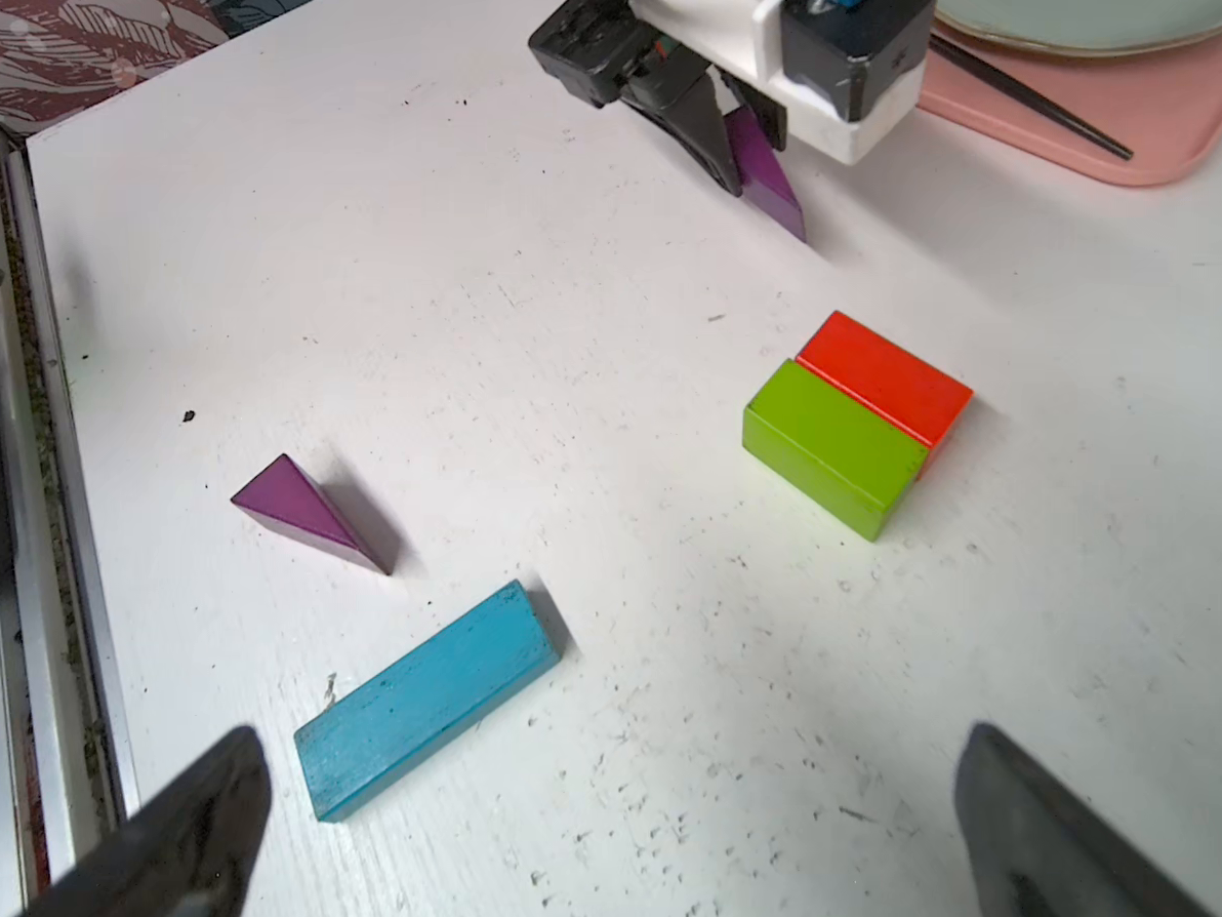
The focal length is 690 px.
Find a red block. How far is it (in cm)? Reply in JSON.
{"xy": [854, 358], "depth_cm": 26.8}
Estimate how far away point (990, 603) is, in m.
0.24
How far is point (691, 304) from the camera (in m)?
0.33
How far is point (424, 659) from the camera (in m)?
0.25
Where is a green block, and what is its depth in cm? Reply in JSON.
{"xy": [840, 452], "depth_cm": 24.9}
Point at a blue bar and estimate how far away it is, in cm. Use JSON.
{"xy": [491, 652], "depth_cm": 24.4}
